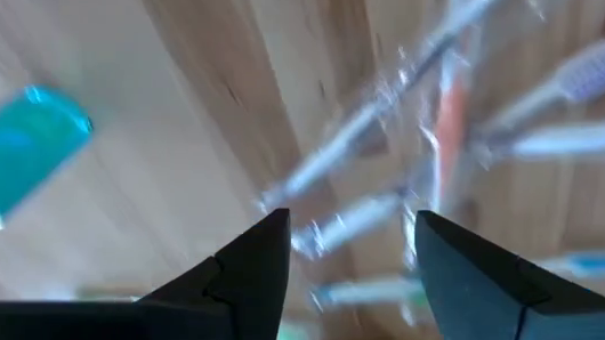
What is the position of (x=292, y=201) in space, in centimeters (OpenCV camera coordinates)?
(-0.5, 1.8, 20.8)

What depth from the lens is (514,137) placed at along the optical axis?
17.1 centimetres

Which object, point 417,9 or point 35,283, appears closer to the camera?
point 417,9

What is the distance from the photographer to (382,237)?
0.717 feet

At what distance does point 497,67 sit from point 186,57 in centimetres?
13.4

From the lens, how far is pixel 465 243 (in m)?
0.080

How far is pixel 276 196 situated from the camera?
20.8 cm

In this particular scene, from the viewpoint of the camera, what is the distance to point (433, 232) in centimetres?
8.9

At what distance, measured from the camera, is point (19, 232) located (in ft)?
0.807

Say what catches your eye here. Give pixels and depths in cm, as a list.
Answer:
- blue bottle (19, 160): 15.6 cm

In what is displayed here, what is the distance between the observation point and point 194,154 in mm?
196

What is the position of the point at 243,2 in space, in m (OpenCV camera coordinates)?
(-0.023, -0.067, 0.148)

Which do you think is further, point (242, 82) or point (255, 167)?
point (255, 167)

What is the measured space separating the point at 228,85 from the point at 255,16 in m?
0.034

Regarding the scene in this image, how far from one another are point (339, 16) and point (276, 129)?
0.061 meters

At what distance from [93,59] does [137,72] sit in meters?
0.020

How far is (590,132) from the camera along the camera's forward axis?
166 millimetres

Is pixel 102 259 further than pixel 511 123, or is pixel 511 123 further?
pixel 102 259
